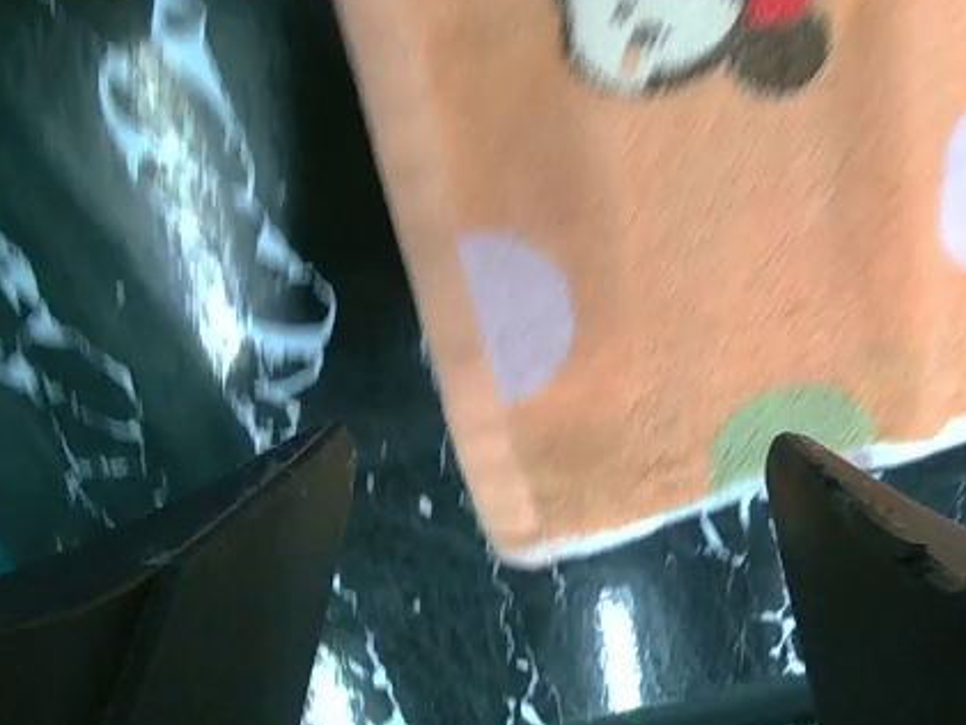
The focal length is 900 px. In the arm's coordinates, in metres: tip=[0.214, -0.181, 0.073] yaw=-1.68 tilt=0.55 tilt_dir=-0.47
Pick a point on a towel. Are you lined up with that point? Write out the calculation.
Towel: pixel (845, 115)
Spot straight below the gripper: (503, 331)
Error right in the image ~ 0.079 m
Error up in the image ~ 0.049 m
Image right, in the arm's axes = (cos(yaw), sin(yaw)) = (cos(-1.68), sin(-1.68)) = (-0.109, -0.994)
Image up, in the arm's axes = (-sin(yaw), cos(yaw)) = (0.994, -0.109)
Move = error right * image right + error up * image up = 0.079 * (-0.109, -0.994) + 0.049 * (0.994, -0.109) = (0.040, -0.084) m
New position = tip + move = (0.214, -0.181) + (0.040, -0.084) = (0.254, -0.265) m
Distance to move = sqrt(0.040**2 + (-0.084)**2) = 0.093 m
Lined up (within 0.02 m)? 0.093 >= 0.02, so no
